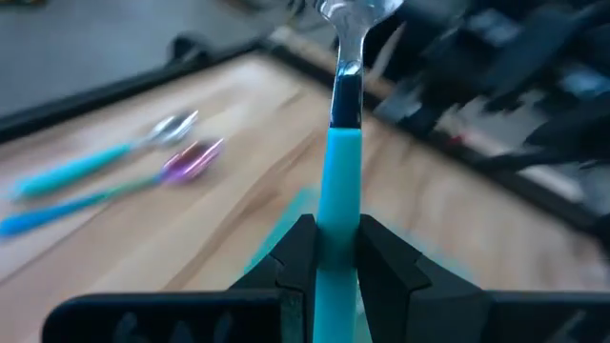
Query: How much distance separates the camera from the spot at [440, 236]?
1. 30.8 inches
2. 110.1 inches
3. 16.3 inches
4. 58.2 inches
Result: 3
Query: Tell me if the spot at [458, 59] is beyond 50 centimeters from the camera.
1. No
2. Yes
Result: 1
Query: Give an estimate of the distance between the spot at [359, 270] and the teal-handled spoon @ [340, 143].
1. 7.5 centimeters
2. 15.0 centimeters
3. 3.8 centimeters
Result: 3
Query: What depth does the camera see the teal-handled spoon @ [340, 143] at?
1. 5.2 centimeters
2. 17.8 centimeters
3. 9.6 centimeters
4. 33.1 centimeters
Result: 3
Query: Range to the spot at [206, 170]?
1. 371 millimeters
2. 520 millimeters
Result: 1
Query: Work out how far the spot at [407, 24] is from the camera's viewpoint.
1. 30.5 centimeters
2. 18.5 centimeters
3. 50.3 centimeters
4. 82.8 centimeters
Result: 4
